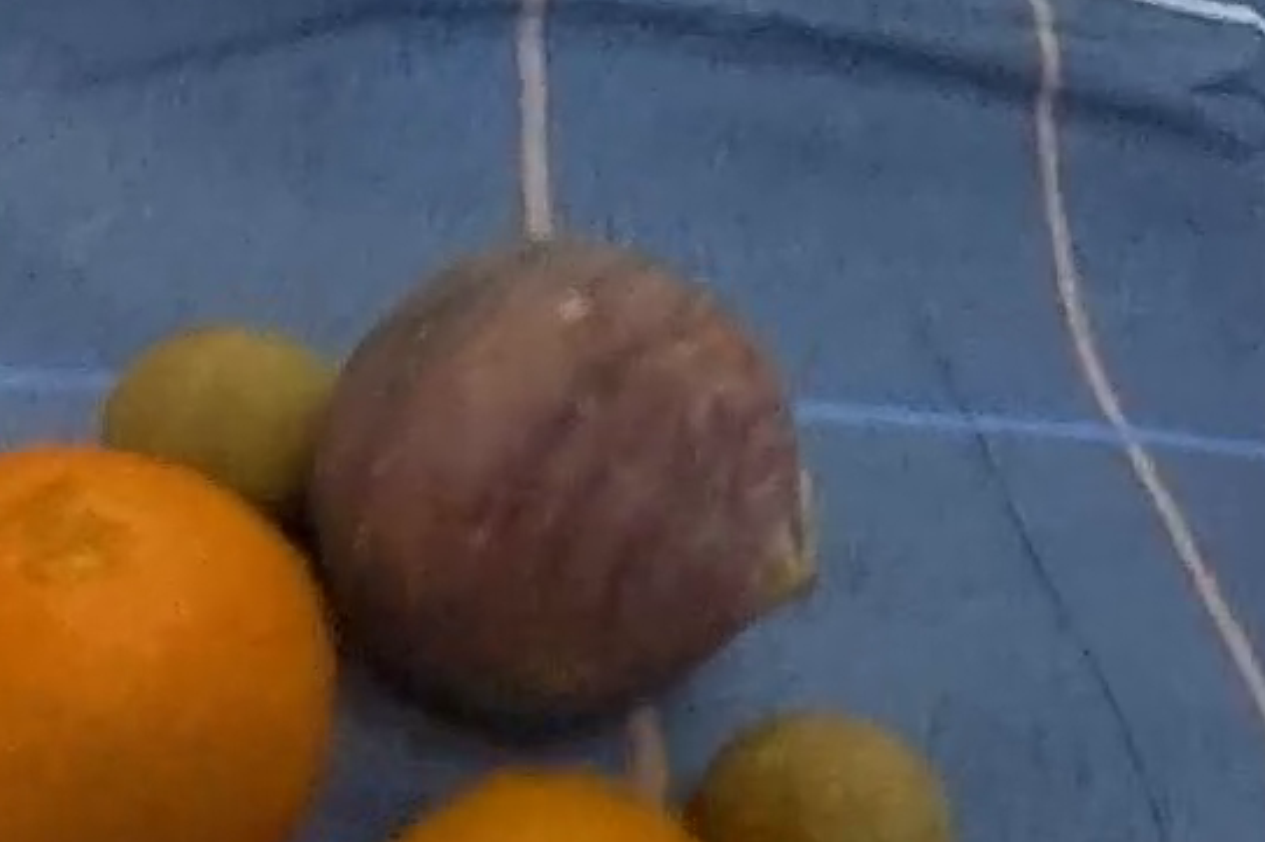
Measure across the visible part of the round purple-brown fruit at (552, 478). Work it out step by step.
True size ≈ 4.5 cm
Endpoints: (491, 255), (616, 710)
Apparent size = sqrt((616 - 491)^2 + (710 - 255)^2) = 472 px
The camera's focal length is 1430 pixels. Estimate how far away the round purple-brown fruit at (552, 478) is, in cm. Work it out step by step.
Depth = focal length * true size / apparent size = 1430 * 4.5 / 472 = 13.6 cm
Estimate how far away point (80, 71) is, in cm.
19.5
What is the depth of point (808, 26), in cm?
21.4
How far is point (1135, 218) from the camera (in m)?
0.23
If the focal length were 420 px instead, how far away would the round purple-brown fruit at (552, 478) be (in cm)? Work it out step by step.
Depth = focal length * true size / apparent size = 420 * 4.5 / 472 = 4.0 cm
